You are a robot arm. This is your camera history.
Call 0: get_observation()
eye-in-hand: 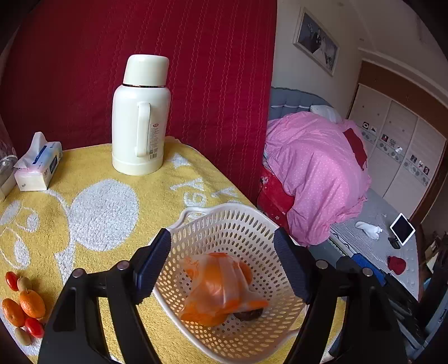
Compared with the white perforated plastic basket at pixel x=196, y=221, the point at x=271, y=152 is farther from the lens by 106.6 cm.
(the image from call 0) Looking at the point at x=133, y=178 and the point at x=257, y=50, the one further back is the point at x=257, y=50.
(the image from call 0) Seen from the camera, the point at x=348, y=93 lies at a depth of 232.3 cm.
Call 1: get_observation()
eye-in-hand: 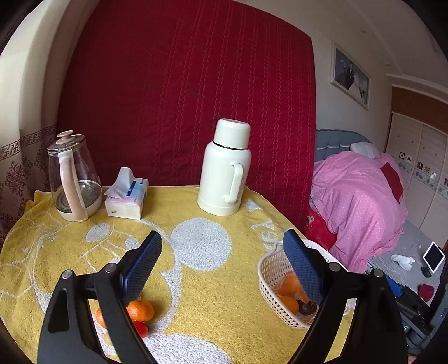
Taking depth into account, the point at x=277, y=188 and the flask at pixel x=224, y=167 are 78.7 cm apart.
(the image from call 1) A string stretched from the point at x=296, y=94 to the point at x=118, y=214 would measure 125.3 cm.
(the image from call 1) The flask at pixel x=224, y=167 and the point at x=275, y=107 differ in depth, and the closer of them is the flask at pixel x=224, y=167.
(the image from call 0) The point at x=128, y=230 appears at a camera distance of 22.6 cm.
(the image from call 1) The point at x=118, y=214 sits 35.9 cm from the camera.
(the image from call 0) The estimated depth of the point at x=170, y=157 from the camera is 41.7 cm.
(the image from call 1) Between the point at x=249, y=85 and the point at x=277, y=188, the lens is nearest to the point at x=249, y=85.
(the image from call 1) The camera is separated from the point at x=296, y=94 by 102.7 cm.
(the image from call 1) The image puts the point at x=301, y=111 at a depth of 106.4 cm.
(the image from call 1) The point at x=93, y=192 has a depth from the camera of 35.3 cm.
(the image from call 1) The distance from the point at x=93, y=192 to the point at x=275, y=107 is 107.3 cm.
